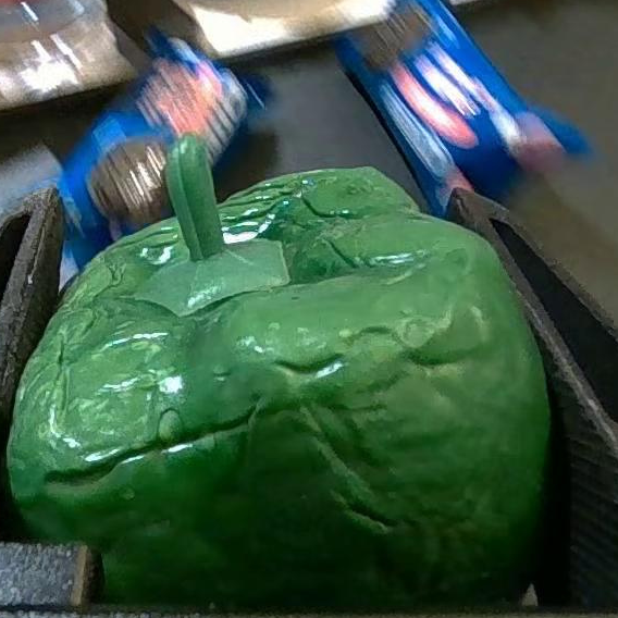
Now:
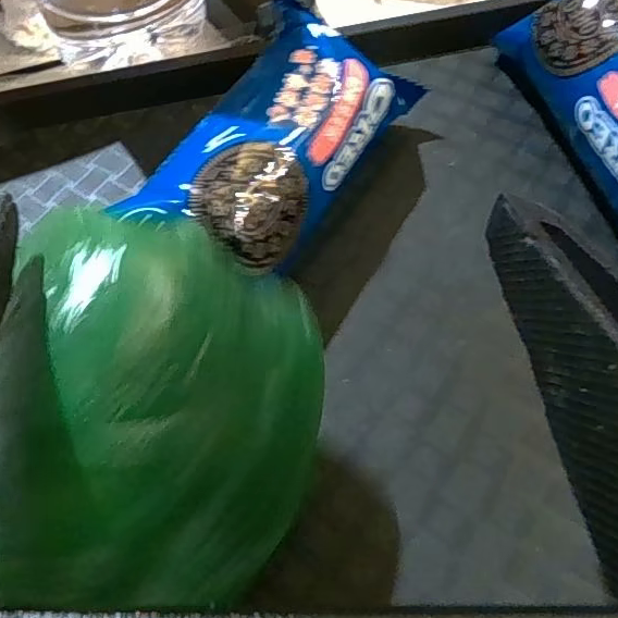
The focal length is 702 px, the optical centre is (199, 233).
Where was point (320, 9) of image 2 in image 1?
[205, 37]
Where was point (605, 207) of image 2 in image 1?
[416, 174]
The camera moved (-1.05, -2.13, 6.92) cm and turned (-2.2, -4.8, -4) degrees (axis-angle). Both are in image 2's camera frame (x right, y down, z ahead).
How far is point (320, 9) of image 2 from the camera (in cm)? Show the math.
Match in image 1: (205, 37)
Lens distortion: small
Corrected for the turn = (205, 37) rotated by (2.2, 4.8, 4) degrees = (279, 10)
Parallax in x = 279 - 320 = -41 px
Pixels from centre = 279 - 199 = 80 px
Depth = (focal length · move right - pixels from centre · move ahead) / parallax = (702 · (-1.05) - 80 · 6.92) / (-41) = (-737.1 - 553.6) / (-41) = -1290.7 / (-41) = 31.5 cm
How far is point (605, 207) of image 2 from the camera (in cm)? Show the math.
Match in image 1: (416, 174)
Lens distortion: small
Corrected for the turn = (416, 174) rotated by (2.2, 4.8, 4) degrees = (488, 162)
Parallax in x = 488 - 605 = -117 px
Pixels from centre = 488 - 199 = 289 px
Depth = (focal length · move right - pixels from centre · move ahead) / parallax = (702 · (-1.05) - 289 · 6.92) / (-117) = (-737.1 - 1999.88) / (-117) = -2736.98 / (-117) = 23.4 cm
